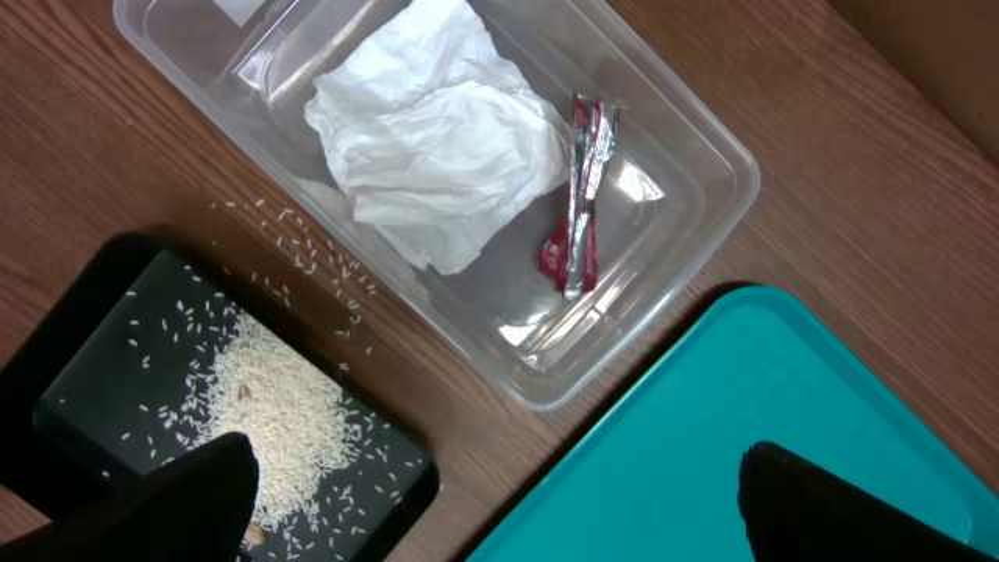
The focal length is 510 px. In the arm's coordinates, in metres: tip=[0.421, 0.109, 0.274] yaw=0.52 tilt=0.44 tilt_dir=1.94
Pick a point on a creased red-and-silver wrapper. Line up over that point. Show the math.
Creased red-and-silver wrapper: at (567, 259)
Spot straight below the gripper: (474, 320)
Error right in the image ≈ 0.061 m
Error up in the image ≈ 0.044 m
Image right, in the arm's axes = (cos(yaw), sin(yaw)) = (cos(0.52), sin(0.52)) = (0.868, 0.497)
Image up, in the arm's axes = (-sin(yaw), cos(yaw)) = (-0.497, 0.868)
Move = error right * image right + error up * image up = 0.061 * (0.868, 0.497) + 0.044 * (-0.497, 0.868) = (0.031, 0.069) m
Goal = tip + move = (0.421, 0.109) + (0.031, 0.069) = (0.452, 0.178) m
Distance to move = sqrt(0.031^2 + 0.069^2) = 0.076 m
Already lined up (within 0.02 m)? 0.076 >= 0.02, so no
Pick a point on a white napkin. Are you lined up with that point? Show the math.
White napkin: at (445, 141)
Spot straight below the gripper: (474, 320)
Error right in the image ≈ -0.020 m
Error up in the image ≈ 0.118 m
Image right, in the arm's axes = (cos(yaw), sin(yaw)) = (cos(0.52), sin(0.52)) = (0.868, 0.497)
Image up, in the arm's axes = (-sin(yaw), cos(yaw)) = (-0.497, 0.868)
Move = error right * image right + error up * image up = -0.020 * (0.868, 0.497) + 0.118 * (-0.497, 0.868) = (-0.076, 0.092) m
Goal = tip + move = (0.421, 0.109) + (-0.076, 0.092) = (0.345, 0.201) m
Distance to move = sqrt((-0.076)^2 + 0.092^2) = 0.119 m
Lined up (within 0.02 m)? 0.119 >= 0.02, so no
